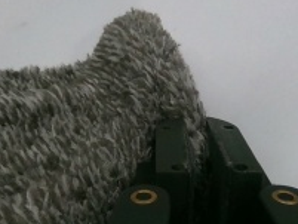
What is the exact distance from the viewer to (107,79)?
10.9 centimetres

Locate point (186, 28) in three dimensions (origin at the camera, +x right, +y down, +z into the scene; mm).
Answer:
(19, -42, 163)

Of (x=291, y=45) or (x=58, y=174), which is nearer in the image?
(x=58, y=174)

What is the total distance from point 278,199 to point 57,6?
0.161m

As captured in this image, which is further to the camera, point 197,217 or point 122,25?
point 122,25

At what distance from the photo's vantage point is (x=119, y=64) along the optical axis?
0.108 m

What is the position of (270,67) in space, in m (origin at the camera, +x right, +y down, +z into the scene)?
(0.056, -0.020, 0.145)

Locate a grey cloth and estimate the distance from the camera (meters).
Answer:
(36,138), 0.093 meters

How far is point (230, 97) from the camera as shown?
0.457ft

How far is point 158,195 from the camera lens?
68 millimetres

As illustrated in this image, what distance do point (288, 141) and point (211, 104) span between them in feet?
0.115

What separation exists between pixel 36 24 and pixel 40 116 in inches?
3.94

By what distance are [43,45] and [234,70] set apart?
0.097 m

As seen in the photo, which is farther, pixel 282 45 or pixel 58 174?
pixel 282 45

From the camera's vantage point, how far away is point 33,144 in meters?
0.092

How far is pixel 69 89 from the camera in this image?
105 mm

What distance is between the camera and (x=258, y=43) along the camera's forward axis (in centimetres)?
15.3

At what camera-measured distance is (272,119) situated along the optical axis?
0.430 feet
